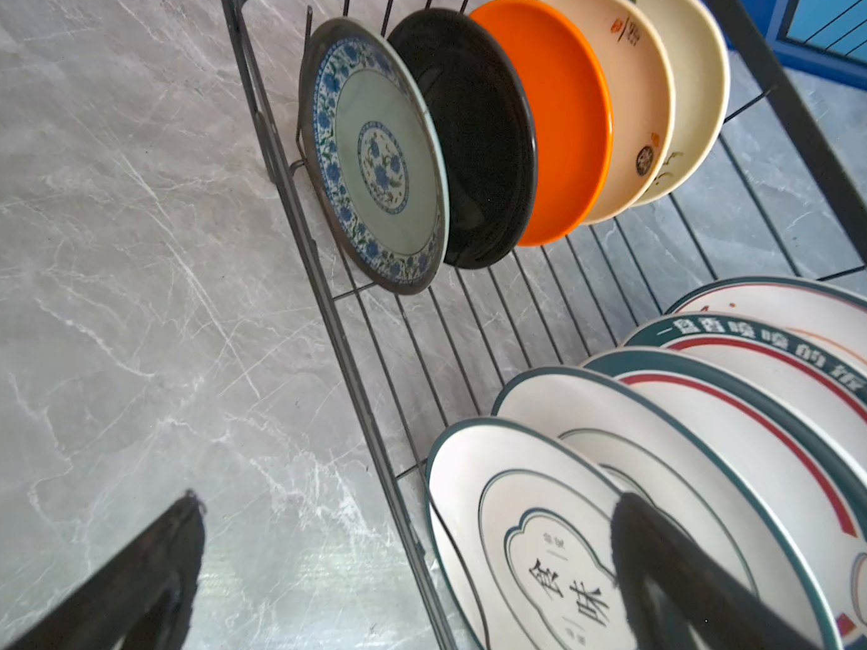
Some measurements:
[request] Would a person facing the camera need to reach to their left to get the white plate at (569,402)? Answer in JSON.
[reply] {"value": "yes"}
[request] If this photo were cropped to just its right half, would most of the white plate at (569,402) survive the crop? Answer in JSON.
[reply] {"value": "yes"}
